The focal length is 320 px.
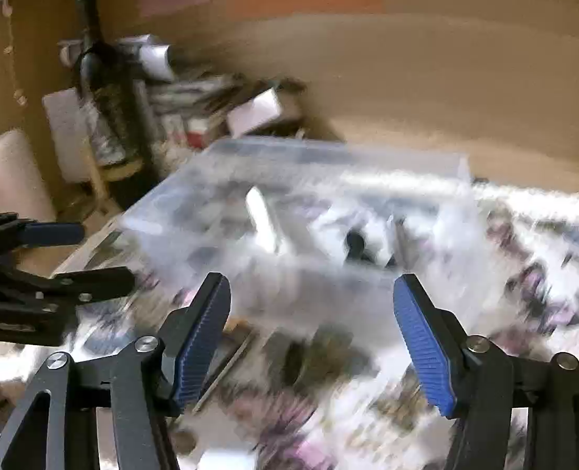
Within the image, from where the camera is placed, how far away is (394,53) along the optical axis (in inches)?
12.92

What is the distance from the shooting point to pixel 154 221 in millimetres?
266

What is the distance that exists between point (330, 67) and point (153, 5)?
314 millimetres

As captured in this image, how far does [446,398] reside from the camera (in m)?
0.06

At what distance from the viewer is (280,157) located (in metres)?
0.34

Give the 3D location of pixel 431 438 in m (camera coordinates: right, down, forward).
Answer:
(0.080, 0.124, 0.152)

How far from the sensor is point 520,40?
25.0cm

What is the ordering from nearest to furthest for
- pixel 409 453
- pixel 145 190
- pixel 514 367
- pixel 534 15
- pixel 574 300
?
pixel 514 367, pixel 409 453, pixel 574 300, pixel 534 15, pixel 145 190

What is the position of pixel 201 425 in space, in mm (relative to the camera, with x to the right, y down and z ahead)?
(-57, 122, 176)

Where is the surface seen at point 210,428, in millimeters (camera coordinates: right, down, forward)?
(-51, 123, 175)

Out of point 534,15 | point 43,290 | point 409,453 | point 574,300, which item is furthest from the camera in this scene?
point 534,15

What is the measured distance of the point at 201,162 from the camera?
31.8cm

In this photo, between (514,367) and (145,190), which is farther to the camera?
(145,190)

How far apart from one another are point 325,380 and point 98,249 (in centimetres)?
28.1

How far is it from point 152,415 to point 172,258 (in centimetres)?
19.7

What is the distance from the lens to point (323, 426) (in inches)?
6.75

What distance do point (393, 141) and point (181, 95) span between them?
0.906 feet

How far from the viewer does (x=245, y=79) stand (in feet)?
1.39

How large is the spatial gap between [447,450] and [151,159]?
42.9 cm

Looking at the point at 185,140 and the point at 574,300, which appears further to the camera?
the point at 185,140

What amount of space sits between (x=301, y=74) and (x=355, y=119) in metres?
0.10

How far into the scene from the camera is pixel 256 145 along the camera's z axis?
329 mm
